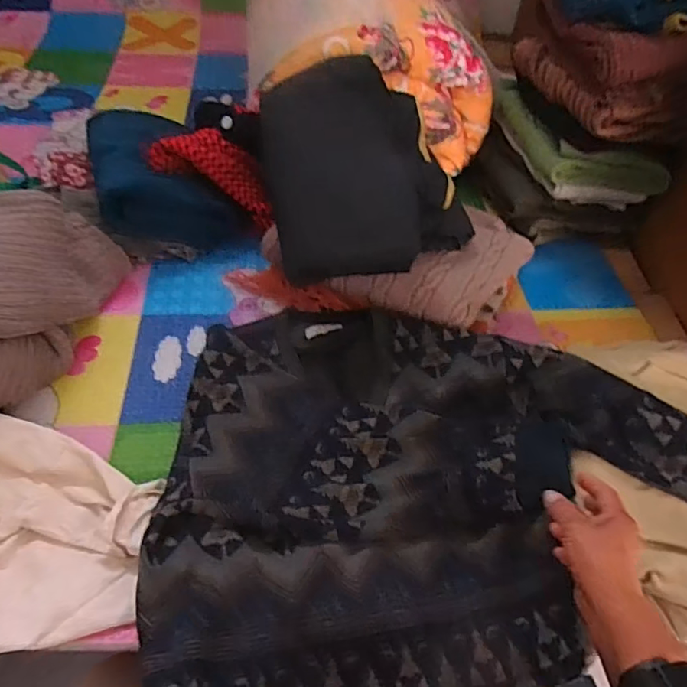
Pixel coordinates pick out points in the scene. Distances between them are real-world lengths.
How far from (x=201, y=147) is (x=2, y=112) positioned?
2.093 ft

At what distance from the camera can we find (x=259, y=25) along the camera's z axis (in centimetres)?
105.5

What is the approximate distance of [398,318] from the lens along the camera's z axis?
760 millimetres

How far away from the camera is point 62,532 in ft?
1.86

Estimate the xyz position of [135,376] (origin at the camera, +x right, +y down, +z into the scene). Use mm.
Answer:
(-279, 45, 717)

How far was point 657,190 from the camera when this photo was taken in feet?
2.92

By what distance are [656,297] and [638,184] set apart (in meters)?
0.19

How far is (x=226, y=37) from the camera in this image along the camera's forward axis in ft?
4.87

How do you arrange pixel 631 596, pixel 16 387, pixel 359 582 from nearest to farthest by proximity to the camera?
pixel 631 596
pixel 359 582
pixel 16 387

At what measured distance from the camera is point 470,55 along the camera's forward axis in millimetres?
926

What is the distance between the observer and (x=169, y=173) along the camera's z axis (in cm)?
86.8

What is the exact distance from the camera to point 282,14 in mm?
978

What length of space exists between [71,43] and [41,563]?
140.4 centimetres

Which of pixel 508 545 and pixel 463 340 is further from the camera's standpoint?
pixel 463 340

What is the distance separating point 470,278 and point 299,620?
48.0 centimetres

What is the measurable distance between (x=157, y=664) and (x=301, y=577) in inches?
5.93

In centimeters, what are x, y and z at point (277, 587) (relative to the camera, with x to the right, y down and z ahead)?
(-6.6, 24.3, 53.3)

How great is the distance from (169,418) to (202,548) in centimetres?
20.9

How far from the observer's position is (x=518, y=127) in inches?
37.98

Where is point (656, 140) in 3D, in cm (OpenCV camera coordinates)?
(47.2, -30.7, 80.6)

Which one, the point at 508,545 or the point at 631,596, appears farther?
the point at 508,545

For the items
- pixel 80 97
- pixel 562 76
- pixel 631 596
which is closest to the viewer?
pixel 631 596
